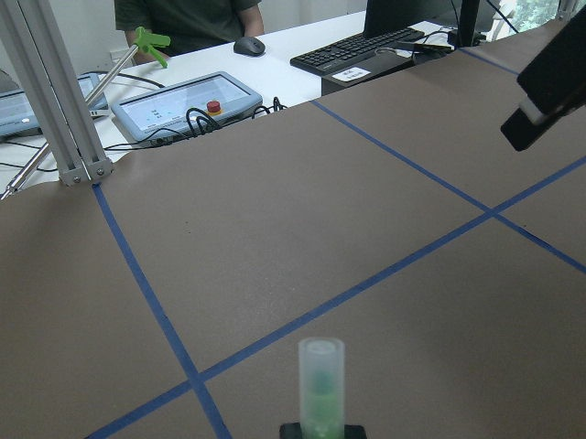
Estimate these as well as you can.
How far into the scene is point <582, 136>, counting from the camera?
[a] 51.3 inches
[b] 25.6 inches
b
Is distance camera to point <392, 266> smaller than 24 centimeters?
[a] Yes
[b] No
b
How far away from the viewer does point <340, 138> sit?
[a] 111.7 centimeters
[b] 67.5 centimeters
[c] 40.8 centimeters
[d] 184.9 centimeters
b
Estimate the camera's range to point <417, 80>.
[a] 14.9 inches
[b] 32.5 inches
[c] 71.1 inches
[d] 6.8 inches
b
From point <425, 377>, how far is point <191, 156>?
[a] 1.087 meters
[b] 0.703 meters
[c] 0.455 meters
c
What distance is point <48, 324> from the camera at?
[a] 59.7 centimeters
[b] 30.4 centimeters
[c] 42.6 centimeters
c
